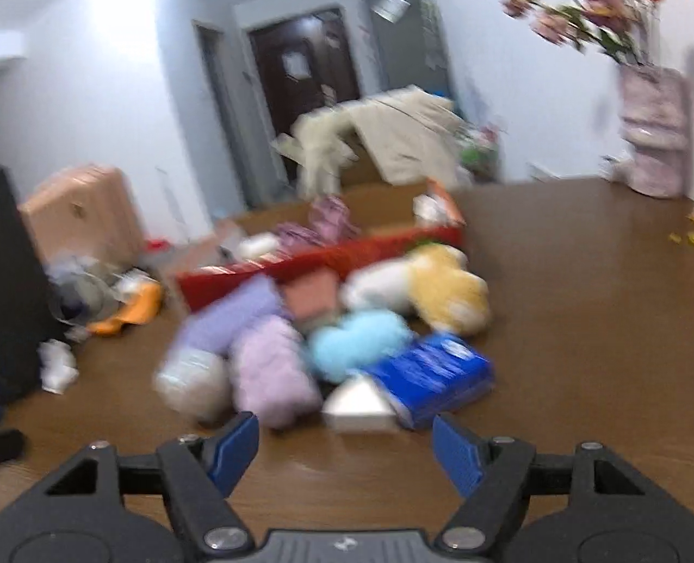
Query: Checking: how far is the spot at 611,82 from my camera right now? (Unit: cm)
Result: 73.2cm
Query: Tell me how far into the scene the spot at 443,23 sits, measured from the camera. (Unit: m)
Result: 2.428m
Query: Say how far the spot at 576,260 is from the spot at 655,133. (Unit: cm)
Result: 35.1cm
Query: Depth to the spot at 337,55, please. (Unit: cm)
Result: 425.5cm
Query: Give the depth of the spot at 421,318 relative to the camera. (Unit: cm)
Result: 38.4cm
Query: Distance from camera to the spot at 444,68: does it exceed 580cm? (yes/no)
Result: no
